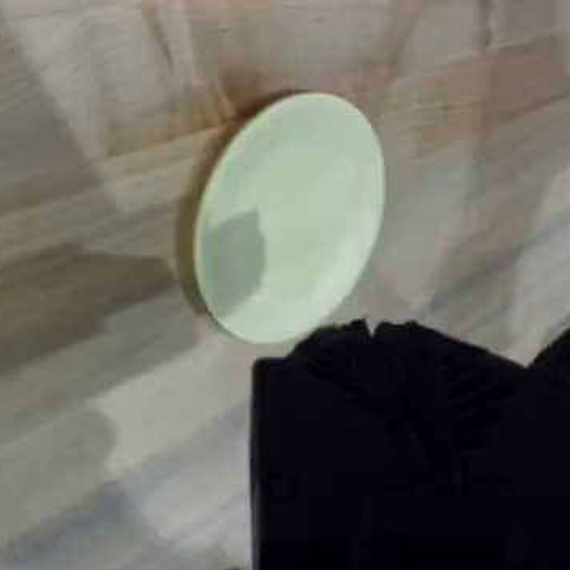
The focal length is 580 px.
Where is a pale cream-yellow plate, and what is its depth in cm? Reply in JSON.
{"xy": [295, 191], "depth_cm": 26.0}
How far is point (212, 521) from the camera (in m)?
0.312
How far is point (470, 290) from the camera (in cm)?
41.0
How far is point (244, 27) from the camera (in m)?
0.216
